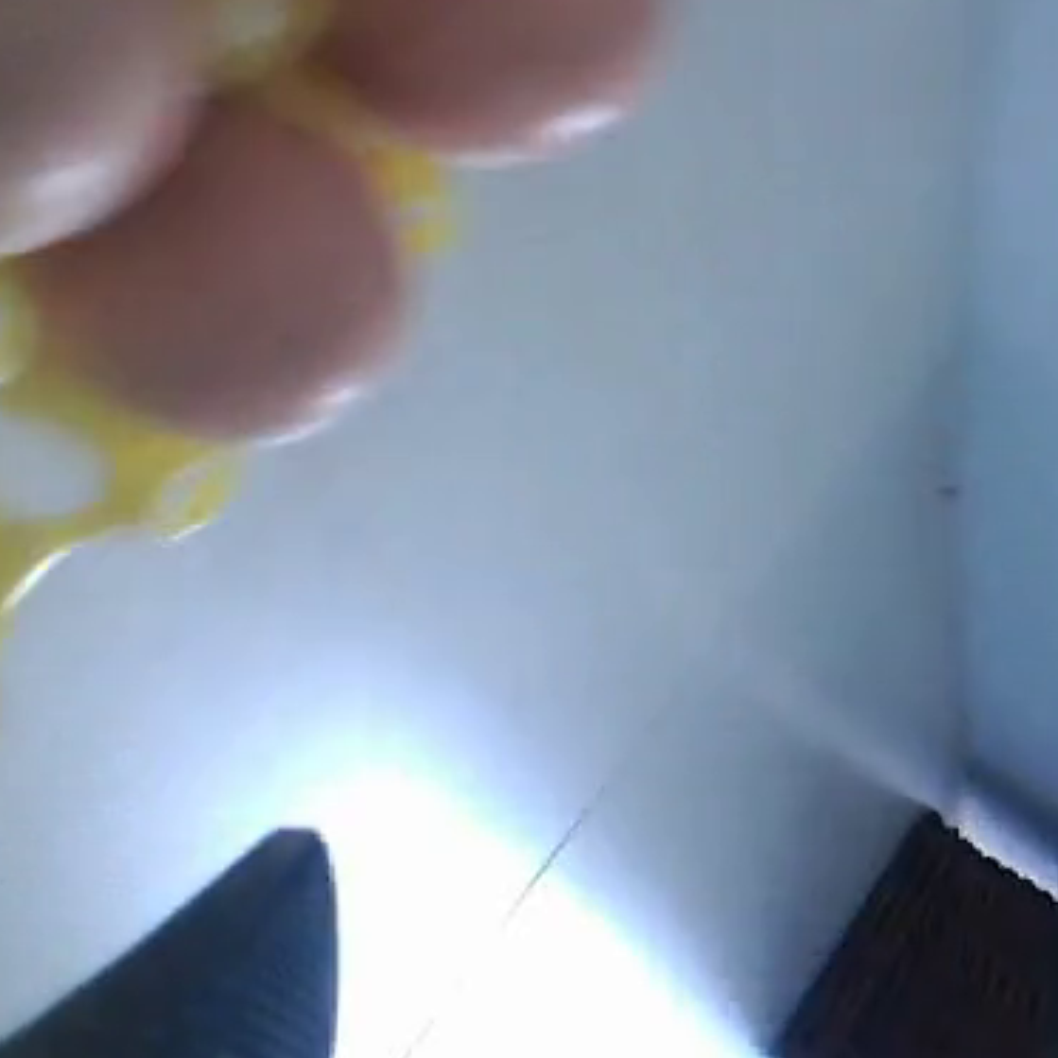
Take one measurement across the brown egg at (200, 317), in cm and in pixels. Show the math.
Physical span ≈ 4.1 cm
Edges: (111, 393), (365, 178)
Span in pixels = √((365 − 111)² + (393 − 178)²) = 333 px
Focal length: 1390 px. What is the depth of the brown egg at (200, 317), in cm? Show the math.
Depth = focal length × physical span ÷ span in pixels = 1390 × 4.1 ÷ 333 = 17.1 cm
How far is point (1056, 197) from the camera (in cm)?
46.8
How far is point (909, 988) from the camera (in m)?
0.89
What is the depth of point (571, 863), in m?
0.50
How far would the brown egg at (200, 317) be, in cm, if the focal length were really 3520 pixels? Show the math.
Depth = focal length × physical span ÷ span in pixels = 3520 × 4.1 ÷ 333 = 43.3 cm
